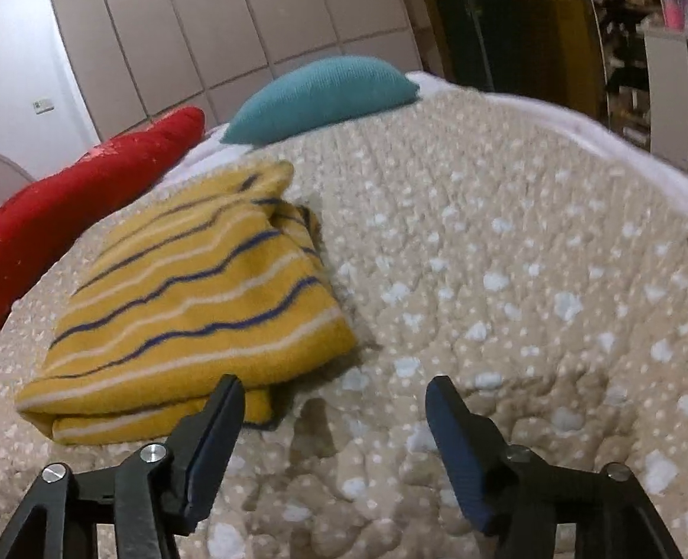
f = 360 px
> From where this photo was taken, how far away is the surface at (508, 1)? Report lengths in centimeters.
Around 217.2 centimeters.
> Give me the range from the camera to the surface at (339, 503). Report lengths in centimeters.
I'd estimate 11.9 centimeters.
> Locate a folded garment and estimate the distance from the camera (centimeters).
(194, 305), 17.8 centimeters
